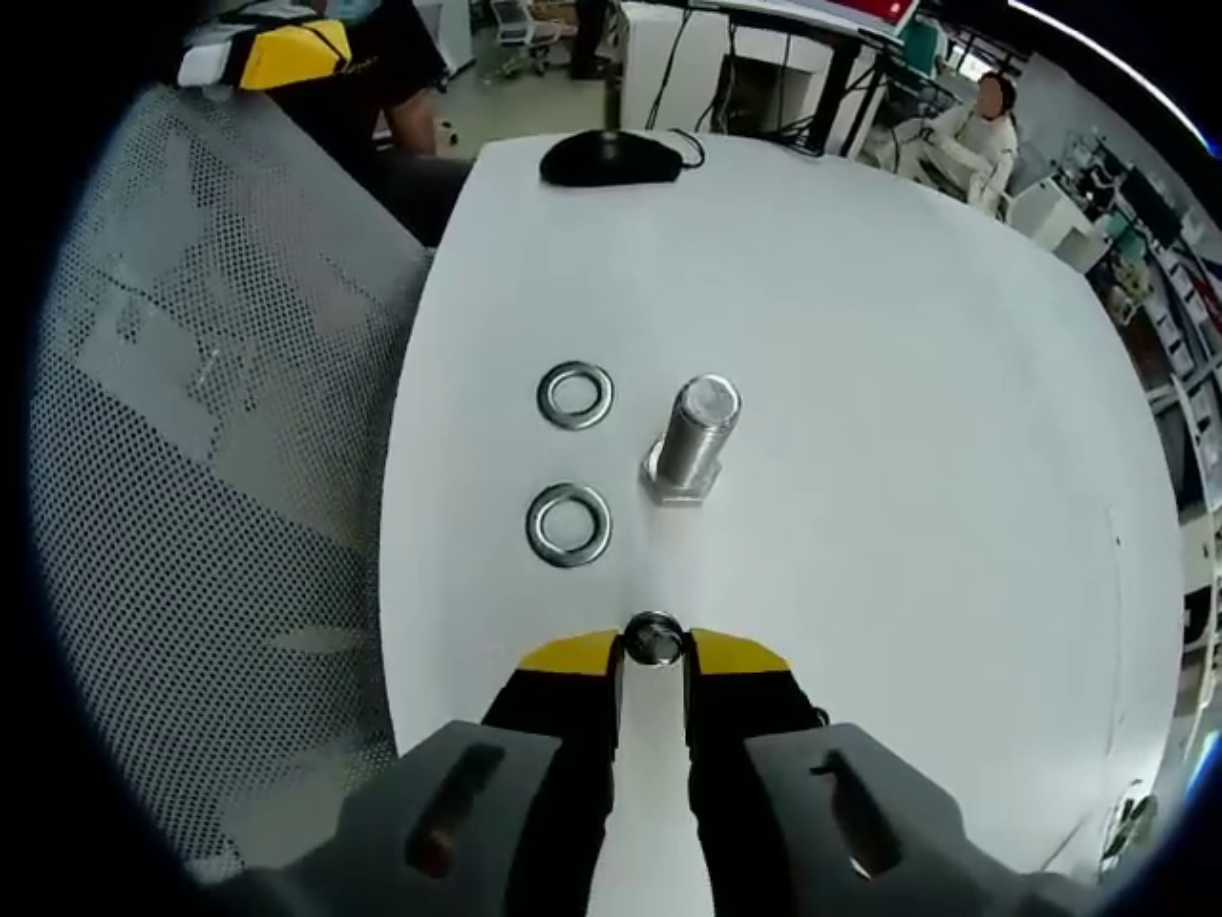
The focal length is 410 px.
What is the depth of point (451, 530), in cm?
16.0
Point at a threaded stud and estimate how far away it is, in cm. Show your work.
Location: (692, 438)
Opposite edges: (666, 427), (719, 454)
Size in pixels = √((719 − 666)² + (454 − 427)²) = 59 px
Physical size ≈ 1.9 cm
Depth = focal length × physical size ÷ size in pixels = 410 × 1.9 ÷ 59 = 13.2 cm
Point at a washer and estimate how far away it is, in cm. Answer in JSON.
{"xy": [653, 640], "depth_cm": 11.8}
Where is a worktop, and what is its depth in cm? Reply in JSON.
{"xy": [917, 421], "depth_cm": 19.6}
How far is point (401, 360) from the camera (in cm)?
21.9
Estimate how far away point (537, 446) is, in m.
0.177
